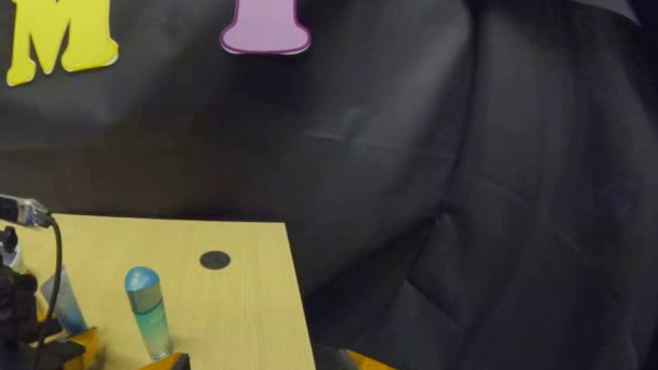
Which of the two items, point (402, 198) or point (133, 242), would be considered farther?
point (402, 198)

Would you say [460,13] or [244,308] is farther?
[460,13]

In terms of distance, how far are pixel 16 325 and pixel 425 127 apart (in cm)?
83.6

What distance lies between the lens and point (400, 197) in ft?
2.854

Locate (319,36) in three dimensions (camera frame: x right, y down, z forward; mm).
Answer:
(-5, -343, 667)

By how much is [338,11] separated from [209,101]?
33.7 centimetres

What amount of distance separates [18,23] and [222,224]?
0.749 m

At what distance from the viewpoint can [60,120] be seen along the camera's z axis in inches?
23.60

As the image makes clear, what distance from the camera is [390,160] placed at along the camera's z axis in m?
0.813

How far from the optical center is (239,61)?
0.648m

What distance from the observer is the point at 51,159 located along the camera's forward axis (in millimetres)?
628

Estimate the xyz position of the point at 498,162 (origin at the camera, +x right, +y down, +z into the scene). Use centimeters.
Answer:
(38.3, -6.7, 73.9)

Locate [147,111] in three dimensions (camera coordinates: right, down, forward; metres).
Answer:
(-0.358, -0.182, 0.645)

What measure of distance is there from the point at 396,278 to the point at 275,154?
0.540 m

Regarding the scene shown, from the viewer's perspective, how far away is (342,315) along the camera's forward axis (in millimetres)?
1002

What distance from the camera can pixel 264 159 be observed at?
0.747 meters

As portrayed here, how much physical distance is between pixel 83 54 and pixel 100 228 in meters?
0.445

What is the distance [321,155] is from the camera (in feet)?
2.533

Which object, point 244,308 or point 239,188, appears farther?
point 239,188

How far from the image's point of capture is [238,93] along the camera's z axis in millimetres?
676

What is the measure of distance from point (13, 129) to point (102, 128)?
9.88 inches
